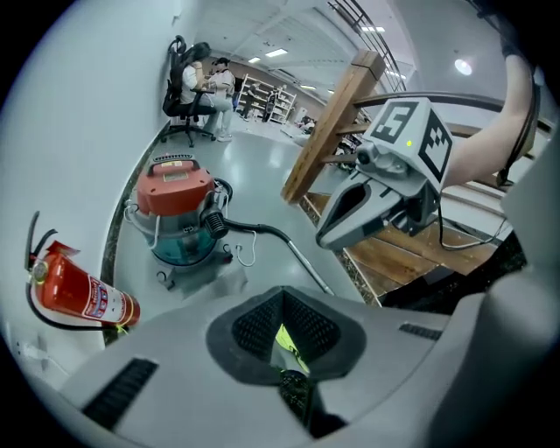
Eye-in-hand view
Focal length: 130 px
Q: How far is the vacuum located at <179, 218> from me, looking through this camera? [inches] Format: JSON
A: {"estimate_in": 12}
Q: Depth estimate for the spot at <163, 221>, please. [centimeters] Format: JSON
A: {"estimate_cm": 27}
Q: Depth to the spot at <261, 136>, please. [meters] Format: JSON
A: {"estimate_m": 2.51}
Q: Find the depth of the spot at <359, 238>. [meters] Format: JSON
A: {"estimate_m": 0.13}
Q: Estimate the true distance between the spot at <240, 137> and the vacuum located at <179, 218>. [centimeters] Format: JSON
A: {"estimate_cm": 221}
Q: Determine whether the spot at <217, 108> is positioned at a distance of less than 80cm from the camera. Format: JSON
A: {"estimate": false}
